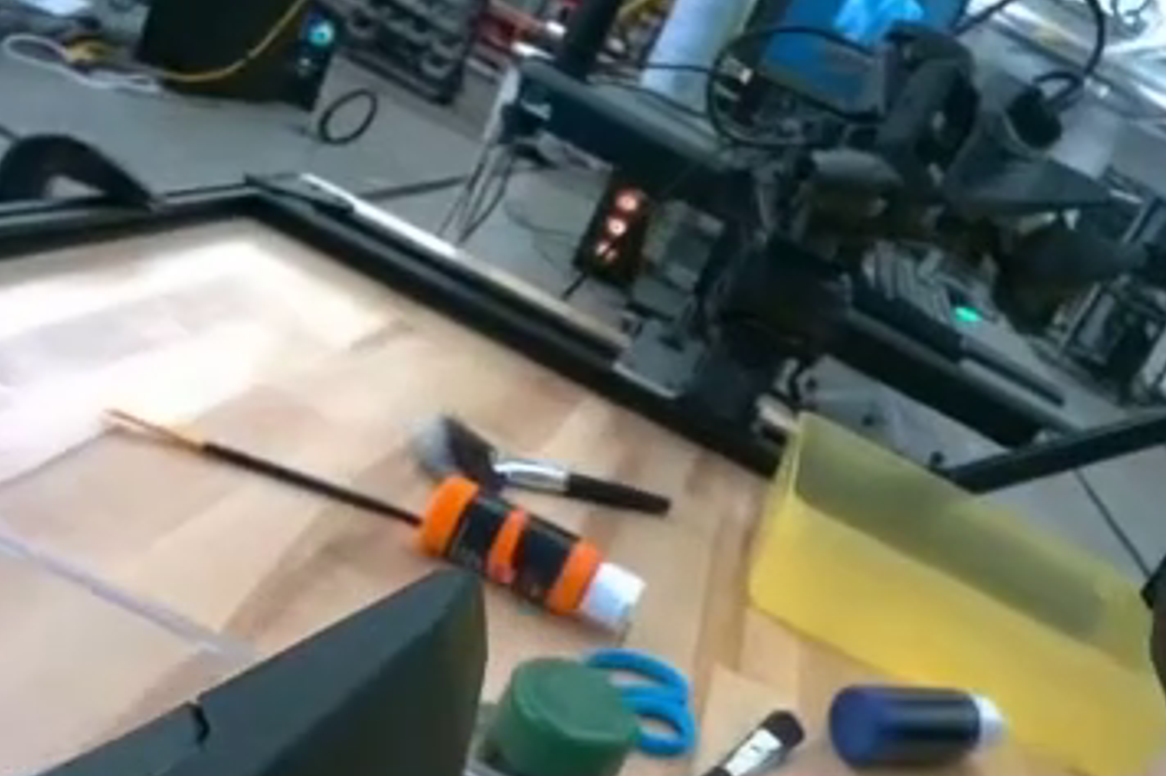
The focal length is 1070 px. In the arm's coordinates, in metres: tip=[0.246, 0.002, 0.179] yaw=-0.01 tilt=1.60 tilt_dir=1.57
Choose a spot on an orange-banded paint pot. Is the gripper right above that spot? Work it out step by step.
Orange-banded paint pot: pixel (483, 532)
Spot straight below the gripper: below the image
Offset right in the image ≈ -0.046 m
Offset up in the image ≈ 0.329 m
Image right, in the arm's axes = (cos(yaw), sin(yaw)) = (cos(-0.01), sin(-0.01)) = (1.000, -0.010)
Image up, in the arm's axes = (-sin(yaw), cos(yaw)) = (0.010, 1.000)
Move = offset right × image right + offset up × image up = -0.046 × (1.000, -0.010) + 0.329 × (0.010, 1.000) = (-0.043, 0.329) m
Target = tip + move = (0.246, 0.002) + (-0.043, 0.329) = (0.203, 0.331) m
Length of the move = √((-0.043)² + 0.329²) = 0.332 m
Lined up (within 0.02 m)? 0.332 ≥ 0.02, so no
